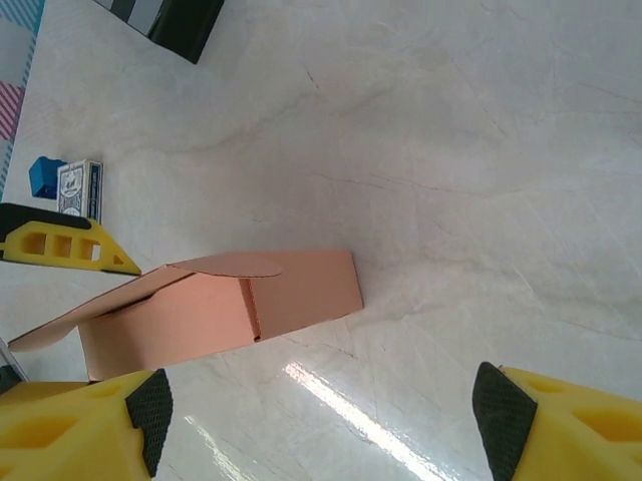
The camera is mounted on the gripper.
Operator: From this vantage point, how far off is the small blue card pack located at (79,189)?
1) 0.164 meters 2) 0.267 meters 3) 0.433 meters
Robot: 3
Operator: Find out if the spot at (453,386) is farther than 0.3 meters from the camera
1) No 2) Yes
Robot: 1
Operator: What depth does the camera see the spot at (122,404) at?
1) 0.048 meters 2) 0.073 meters
Robot: 2
Operator: How far is it from the spot at (484,249) over to the small blue card pack located at (79,189)?
1) 0.419 meters 2) 0.792 meters
Robot: 1
Operator: What's the depth to the spot at (588,24)?
1) 0.108 meters 2) 0.197 meters 3) 0.060 meters
Robot: 2
Operator: What is the distance between the camera and the spot at (486,246)?
1) 0.787 meters 2) 0.413 meters 3) 0.217 meters
Robot: 3
